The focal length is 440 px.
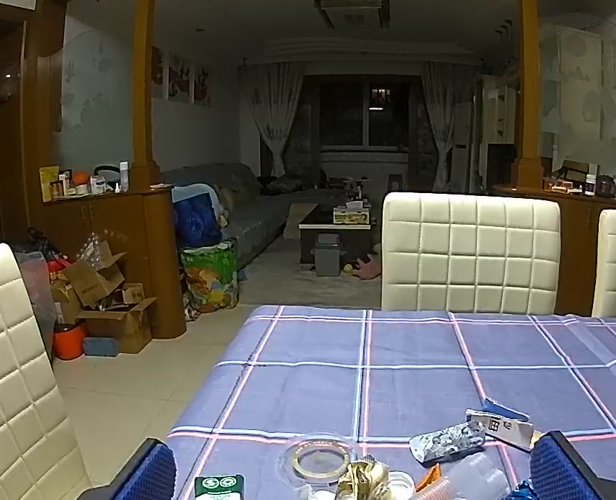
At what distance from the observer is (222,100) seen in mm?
5397

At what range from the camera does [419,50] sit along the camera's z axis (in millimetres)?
4954

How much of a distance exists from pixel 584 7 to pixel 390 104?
2914mm

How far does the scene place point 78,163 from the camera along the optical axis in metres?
2.594

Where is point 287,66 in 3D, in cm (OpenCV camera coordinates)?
(-30.2, -233.7, 529.4)

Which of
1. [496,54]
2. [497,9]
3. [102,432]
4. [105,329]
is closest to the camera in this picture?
[102,432]

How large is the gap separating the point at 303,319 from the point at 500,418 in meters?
0.417

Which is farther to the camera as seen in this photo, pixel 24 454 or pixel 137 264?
pixel 137 264

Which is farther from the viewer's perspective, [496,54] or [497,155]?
[496,54]

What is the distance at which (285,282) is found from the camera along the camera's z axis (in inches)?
135.62

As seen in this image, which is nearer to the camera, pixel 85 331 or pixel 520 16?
pixel 520 16

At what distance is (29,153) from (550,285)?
2.783 meters

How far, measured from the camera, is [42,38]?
225.8 centimetres

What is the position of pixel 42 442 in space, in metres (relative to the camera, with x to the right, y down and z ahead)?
(-0.461, 0.303, 0.601)

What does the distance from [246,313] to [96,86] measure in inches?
73.15

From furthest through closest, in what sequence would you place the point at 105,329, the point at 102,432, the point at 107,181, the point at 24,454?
the point at 107,181, the point at 105,329, the point at 102,432, the point at 24,454

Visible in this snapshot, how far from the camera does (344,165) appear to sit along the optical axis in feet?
17.341

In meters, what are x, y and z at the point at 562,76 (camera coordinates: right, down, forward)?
(1.499, -1.125, 2.237)

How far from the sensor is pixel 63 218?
243.0 cm

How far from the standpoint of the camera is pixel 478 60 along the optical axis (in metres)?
4.854

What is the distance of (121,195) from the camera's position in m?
2.352

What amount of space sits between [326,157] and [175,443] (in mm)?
5093

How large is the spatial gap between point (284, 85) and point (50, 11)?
3.423m
